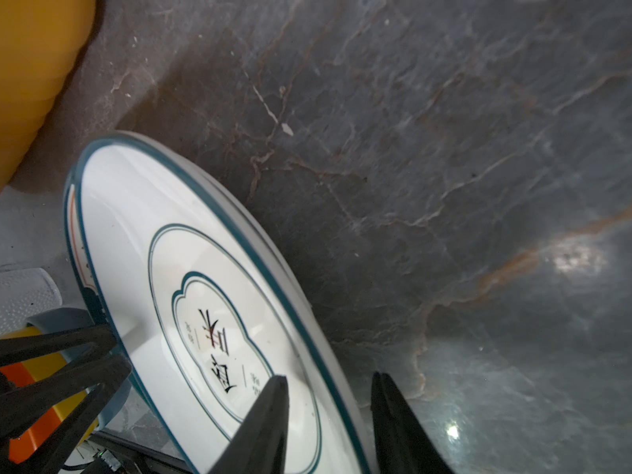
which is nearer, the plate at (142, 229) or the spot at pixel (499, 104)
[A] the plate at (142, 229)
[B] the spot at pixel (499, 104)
B
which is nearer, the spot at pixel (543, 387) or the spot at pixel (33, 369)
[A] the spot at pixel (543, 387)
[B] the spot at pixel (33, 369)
A
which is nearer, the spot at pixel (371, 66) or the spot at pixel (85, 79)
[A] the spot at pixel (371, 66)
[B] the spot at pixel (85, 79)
A
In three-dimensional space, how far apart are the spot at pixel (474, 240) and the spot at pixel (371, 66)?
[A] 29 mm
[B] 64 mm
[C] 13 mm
B
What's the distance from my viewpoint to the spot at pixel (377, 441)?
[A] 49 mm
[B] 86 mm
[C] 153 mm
B
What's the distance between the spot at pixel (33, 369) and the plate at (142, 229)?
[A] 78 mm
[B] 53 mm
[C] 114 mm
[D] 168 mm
D
